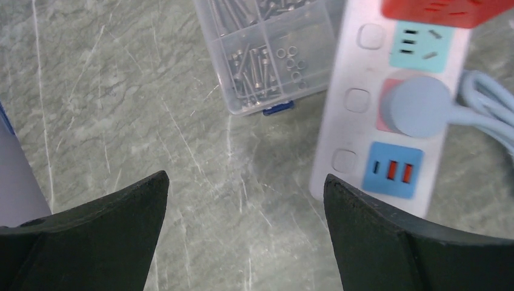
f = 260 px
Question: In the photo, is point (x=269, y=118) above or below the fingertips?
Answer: Above

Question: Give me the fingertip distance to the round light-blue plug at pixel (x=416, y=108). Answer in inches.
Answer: Around 4.3 in

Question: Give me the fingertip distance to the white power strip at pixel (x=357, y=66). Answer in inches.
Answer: Around 4.1 in

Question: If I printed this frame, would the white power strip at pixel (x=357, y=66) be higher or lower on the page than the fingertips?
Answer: Higher

